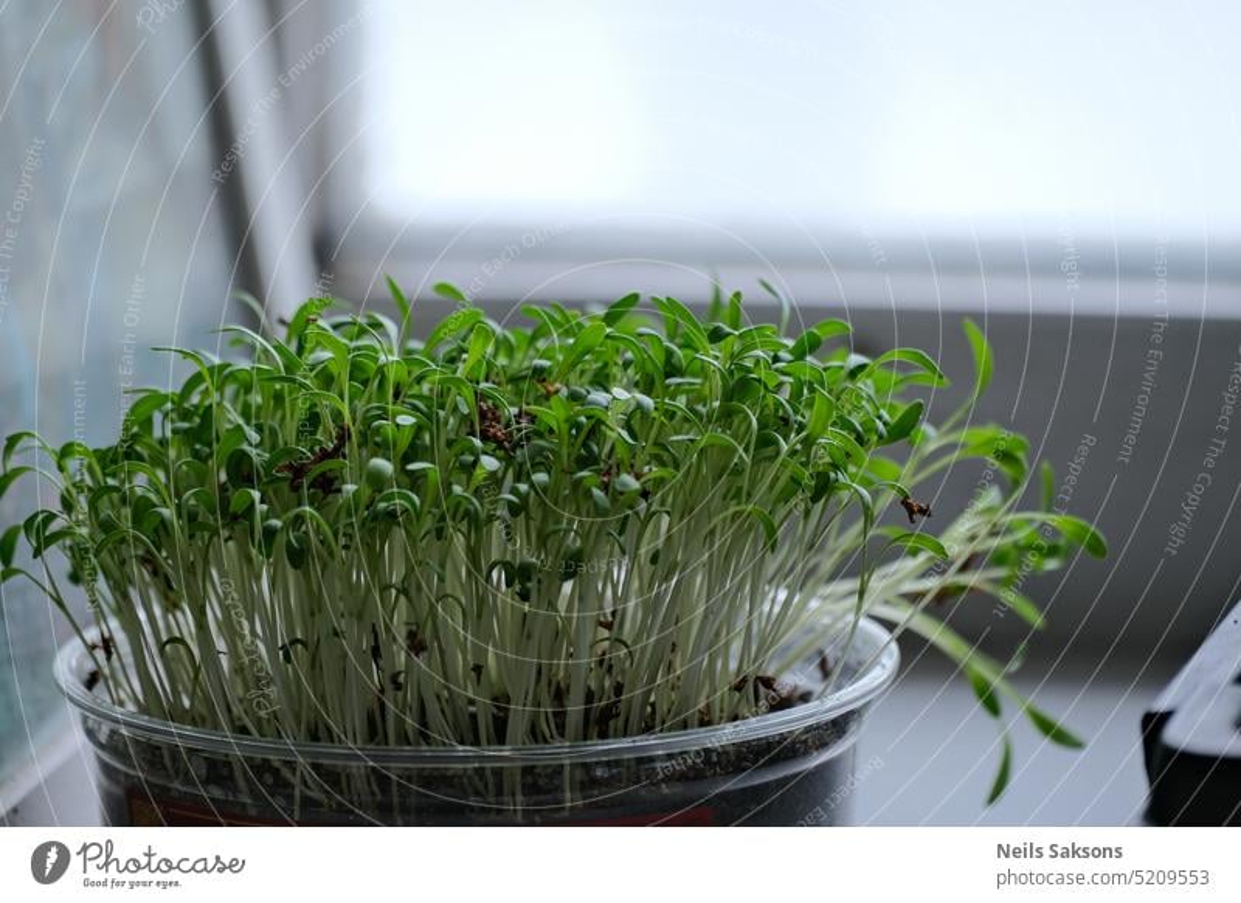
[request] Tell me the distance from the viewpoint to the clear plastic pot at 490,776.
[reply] 25.5 centimeters
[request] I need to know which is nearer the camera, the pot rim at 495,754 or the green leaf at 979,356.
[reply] the pot rim
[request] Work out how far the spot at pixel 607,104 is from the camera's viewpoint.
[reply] 37.3 centimeters
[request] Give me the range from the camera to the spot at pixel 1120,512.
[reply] 37.8 centimeters
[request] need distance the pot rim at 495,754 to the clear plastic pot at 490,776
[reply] 0.6 centimeters
